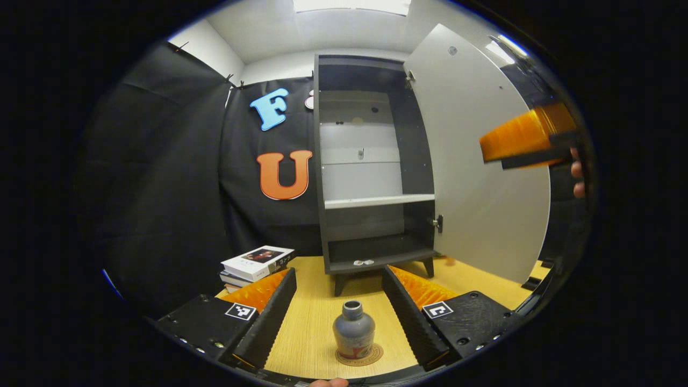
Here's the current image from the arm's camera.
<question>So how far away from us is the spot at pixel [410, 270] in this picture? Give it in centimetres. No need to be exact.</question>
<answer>55 centimetres</answer>
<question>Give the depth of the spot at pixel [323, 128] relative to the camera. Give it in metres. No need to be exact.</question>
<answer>0.69 metres</answer>
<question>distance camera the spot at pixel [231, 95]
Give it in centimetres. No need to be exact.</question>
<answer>85 centimetres</answer>
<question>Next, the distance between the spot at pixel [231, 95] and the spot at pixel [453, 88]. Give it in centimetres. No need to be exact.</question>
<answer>132 centimetres</answer>
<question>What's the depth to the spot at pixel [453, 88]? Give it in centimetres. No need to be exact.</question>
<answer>29 centimetres</answer>
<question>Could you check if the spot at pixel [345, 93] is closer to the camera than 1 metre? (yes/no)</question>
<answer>yes</answer>
